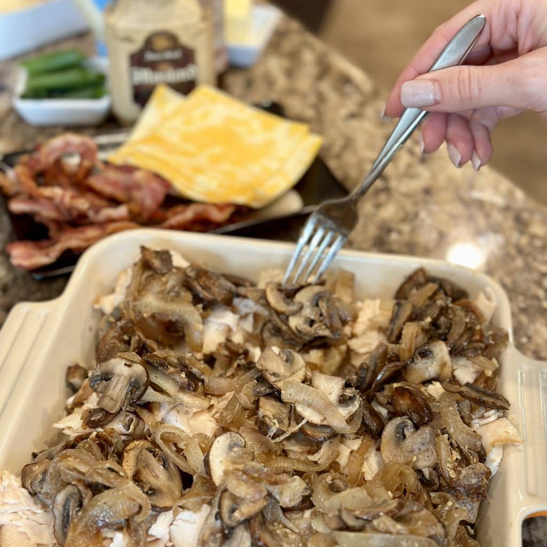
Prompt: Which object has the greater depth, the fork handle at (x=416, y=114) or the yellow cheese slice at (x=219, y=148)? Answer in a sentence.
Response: Between the fork handle at (x=416, y=114) and the yellow cheese slice at (x=219, y=148), the greater distance from the camera belongs to the yellow cheese slice.

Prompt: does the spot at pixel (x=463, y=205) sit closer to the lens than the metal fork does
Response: No.

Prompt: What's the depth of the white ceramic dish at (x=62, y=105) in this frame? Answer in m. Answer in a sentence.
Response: From the lens, the white ceramic dish at (x=62, y=105) is about 0.688 m away.

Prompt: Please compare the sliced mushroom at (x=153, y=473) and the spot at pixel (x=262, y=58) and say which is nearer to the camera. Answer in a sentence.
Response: Of the two, the sliced mushroom at (x=153, y=473) and the spot at pixel (x=262, y=58), the one nearest the camera is the sliced mushroom at (x=153, y=473).

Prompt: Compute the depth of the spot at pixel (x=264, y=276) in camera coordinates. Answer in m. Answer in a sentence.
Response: In camera coordinates, the spot at pixel (x=264, y=276) has a depth of 0.496 m.

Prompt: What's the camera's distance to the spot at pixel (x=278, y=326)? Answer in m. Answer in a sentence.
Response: Looking through the camera, the spot at pixel (x=278, y=326) is about 0.469 m away.

